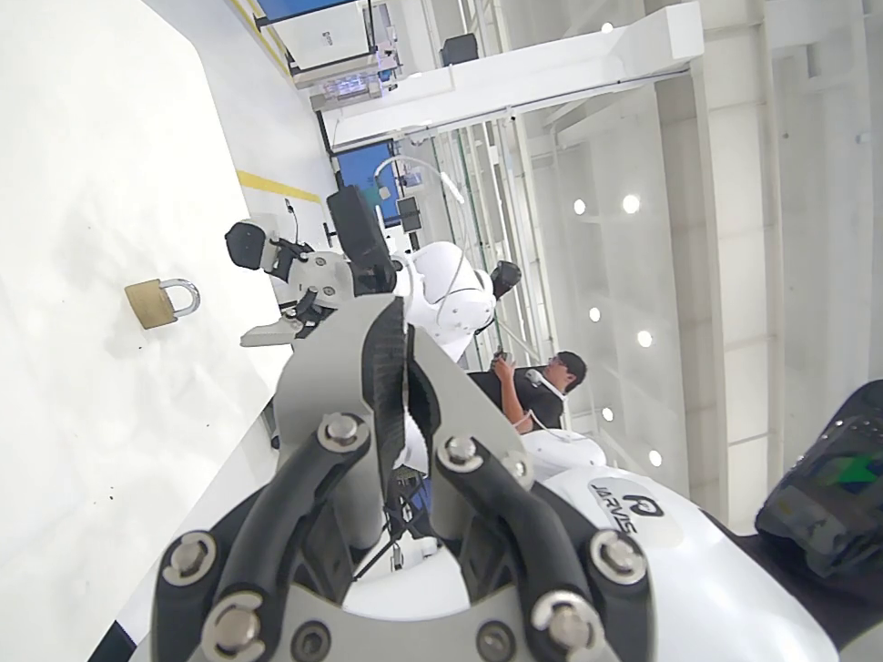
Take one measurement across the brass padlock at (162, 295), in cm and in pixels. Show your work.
True span: about 4.3 cm
Opposite edges: (159, 280), (169, 323)
Apparent span = sqrt((169 - 159)^2 + (323 - 280)^2) = 44 px
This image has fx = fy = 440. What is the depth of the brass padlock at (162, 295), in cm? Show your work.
Distance = focal length * true span / apparent span = 440 * 4.3 / 44 = 43.0 cm
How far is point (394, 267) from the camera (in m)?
0.444
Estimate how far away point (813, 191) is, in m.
2.878
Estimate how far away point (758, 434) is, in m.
3.752
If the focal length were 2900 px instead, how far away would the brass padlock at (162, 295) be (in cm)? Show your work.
Distance = focal length * true span / apparent span = 2900 * 4.3 / 44 = 283.4 cm
